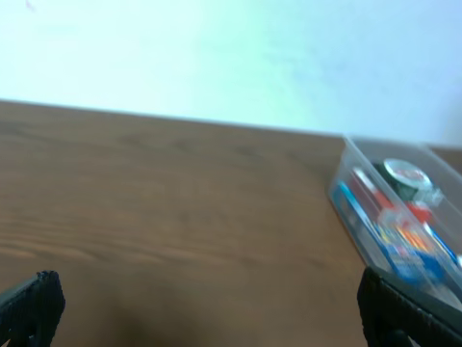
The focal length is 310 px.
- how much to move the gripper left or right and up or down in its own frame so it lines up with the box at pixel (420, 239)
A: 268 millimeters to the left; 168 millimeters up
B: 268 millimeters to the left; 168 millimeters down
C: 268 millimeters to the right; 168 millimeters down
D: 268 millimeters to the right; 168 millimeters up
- C
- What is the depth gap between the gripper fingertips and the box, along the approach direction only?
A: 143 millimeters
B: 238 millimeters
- B
